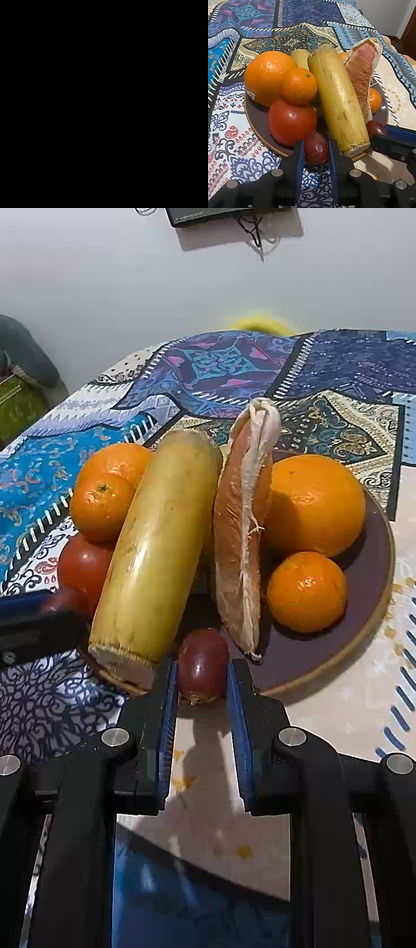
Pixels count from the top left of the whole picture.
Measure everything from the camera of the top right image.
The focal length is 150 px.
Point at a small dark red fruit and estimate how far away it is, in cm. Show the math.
Position in the image: (317, 150)
Edge pixels: (315, 131), (317, 165)
Apparent size = √((317 − 315)² + (165 − 131)²) = 34 px
Actual size ≈ 3.0 cm
Distance = focal length × actual size / apparent size = 150 × 3.0 / 34 = 13.2 cm
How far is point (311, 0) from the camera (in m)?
0.436
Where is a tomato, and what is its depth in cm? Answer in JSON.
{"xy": [291, 121], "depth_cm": 12.8}
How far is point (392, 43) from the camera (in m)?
1.829
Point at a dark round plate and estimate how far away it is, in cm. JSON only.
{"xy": [254, 117], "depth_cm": 15.7}
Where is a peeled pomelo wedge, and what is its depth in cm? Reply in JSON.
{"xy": [364, 71], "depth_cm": 14.8}
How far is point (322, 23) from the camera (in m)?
0.371
